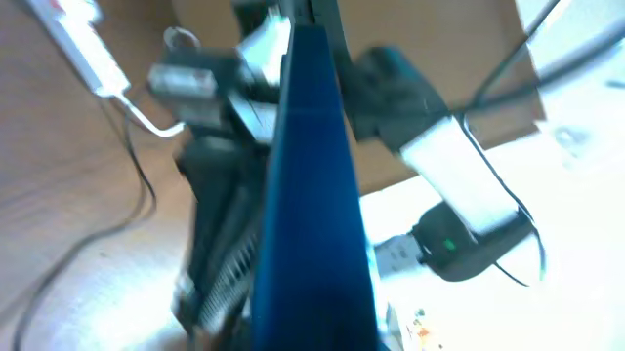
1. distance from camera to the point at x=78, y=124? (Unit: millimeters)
431 mm
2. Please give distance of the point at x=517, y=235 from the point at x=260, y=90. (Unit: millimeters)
354 mm
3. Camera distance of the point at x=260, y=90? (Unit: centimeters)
14 cm
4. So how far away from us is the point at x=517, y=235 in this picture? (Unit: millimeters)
360 mm
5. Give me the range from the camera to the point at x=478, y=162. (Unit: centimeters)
31 cm
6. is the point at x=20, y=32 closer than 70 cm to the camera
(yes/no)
yes
